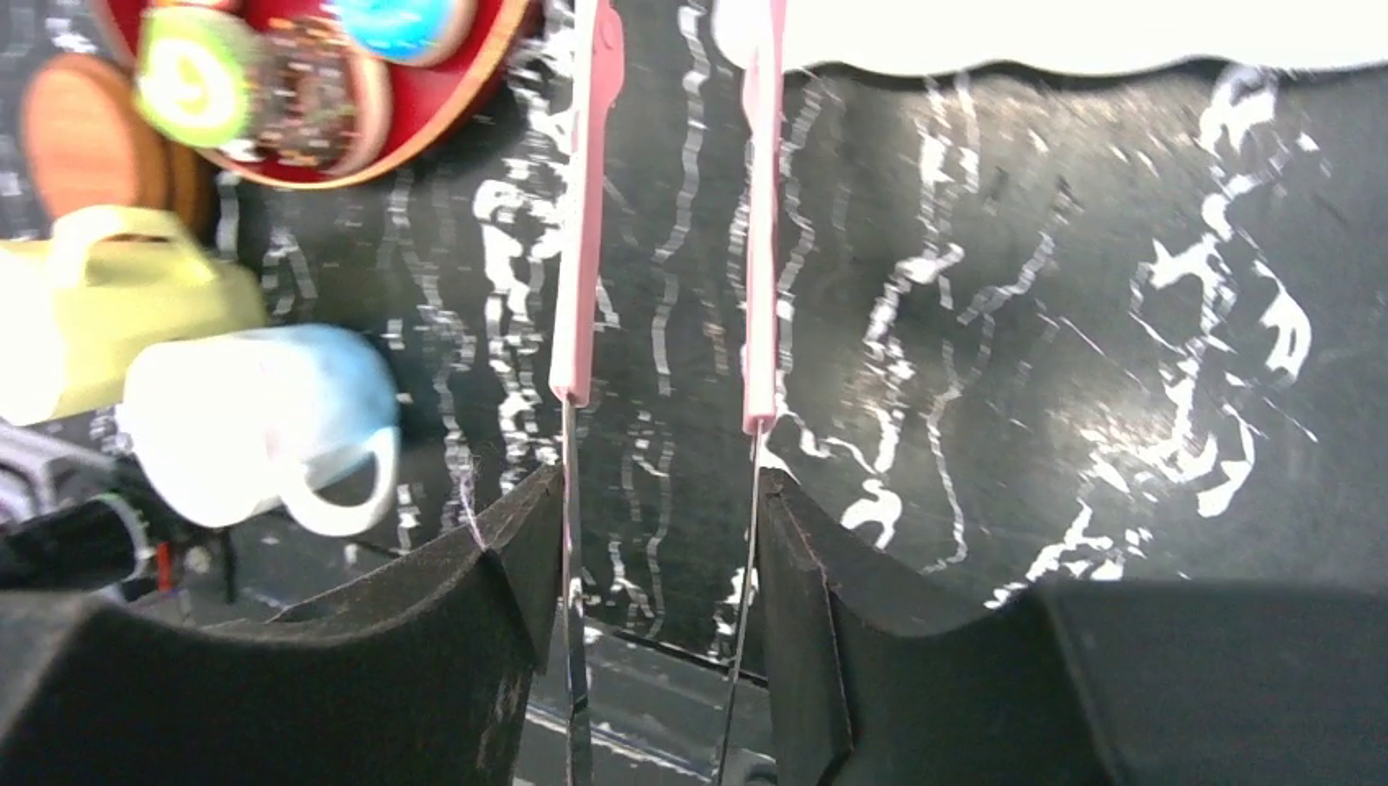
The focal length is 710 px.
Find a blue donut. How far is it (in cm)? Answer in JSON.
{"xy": [406, 31], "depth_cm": 29.7}
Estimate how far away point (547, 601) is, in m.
0.119
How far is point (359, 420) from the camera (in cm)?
35.9
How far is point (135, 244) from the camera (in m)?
0.334
